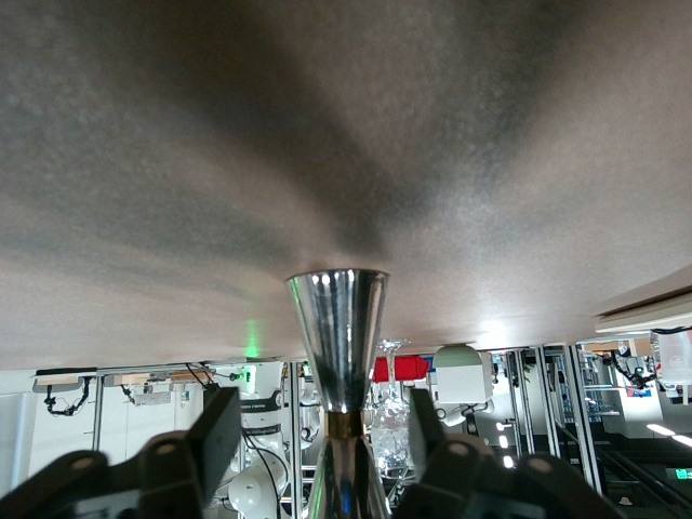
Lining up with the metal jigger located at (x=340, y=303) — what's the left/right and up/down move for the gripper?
0.7 cm to the right, 5.0 cm up
